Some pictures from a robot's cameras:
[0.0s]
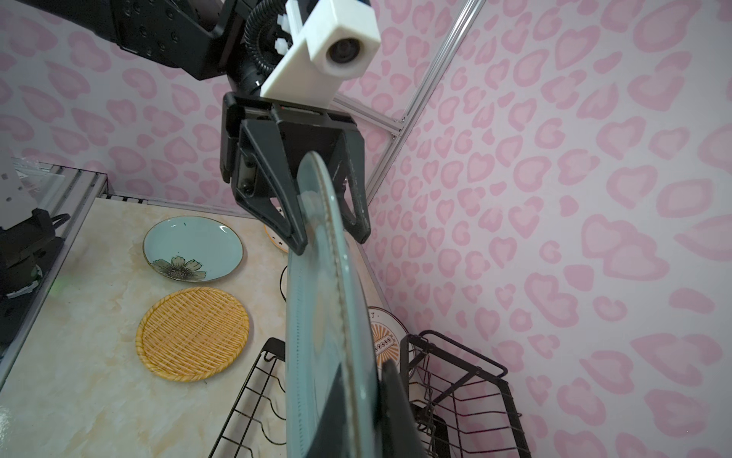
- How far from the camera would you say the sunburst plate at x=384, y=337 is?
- I'd estimate 70.3 centimeters.
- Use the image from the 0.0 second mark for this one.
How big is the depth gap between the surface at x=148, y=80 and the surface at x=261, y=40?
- Depth difference is 35.7 centimeters.
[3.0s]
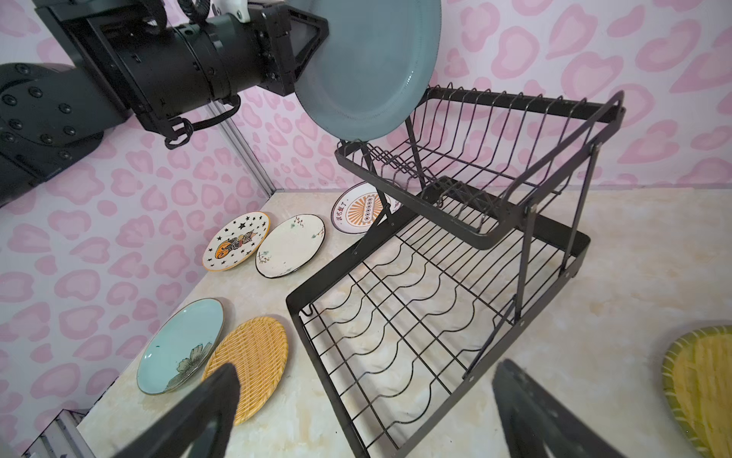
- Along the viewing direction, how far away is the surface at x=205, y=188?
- Roughly 79.6 centimeters.
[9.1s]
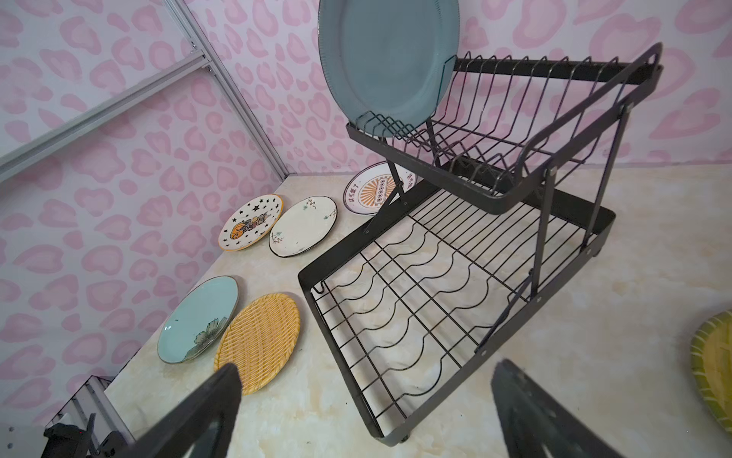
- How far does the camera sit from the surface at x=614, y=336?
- Around 31.2 centimeters.
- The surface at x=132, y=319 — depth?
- It's 66.6 centimeters away.
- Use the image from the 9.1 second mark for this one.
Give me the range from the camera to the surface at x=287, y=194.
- About 85.1 centimeters from the camera.
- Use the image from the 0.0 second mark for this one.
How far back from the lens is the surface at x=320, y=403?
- Its depth is about 14.7 centimeters.
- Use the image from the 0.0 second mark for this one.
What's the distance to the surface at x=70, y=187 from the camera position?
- 58.1 centimeters or so.
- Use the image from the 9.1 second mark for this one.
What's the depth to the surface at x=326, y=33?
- 29.7 centimeters, roughly.
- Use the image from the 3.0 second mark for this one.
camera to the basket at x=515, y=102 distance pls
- I'd estimate 32.5 centimeters.
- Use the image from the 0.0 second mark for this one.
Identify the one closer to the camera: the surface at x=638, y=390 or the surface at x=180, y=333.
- The closer one is the surface at x=638, y=390.
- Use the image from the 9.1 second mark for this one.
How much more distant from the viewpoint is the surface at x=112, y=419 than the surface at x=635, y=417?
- About 23.8 centimeters further away.
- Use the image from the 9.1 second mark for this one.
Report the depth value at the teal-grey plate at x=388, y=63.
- About 35.4 centimeters.
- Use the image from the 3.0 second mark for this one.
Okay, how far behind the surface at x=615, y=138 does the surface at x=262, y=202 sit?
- The surface at x=262, y=202 sits 52.3 centimeters further back.
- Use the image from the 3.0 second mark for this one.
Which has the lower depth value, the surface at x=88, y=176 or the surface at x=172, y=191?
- The surface at x=88, y=176 is in front.
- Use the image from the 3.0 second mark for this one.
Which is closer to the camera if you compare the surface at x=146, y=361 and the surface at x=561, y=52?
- It's the surface at x=561, y=52.
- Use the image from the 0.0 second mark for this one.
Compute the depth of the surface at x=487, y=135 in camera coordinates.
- It's roughly 62.7 centimeters from the lens.
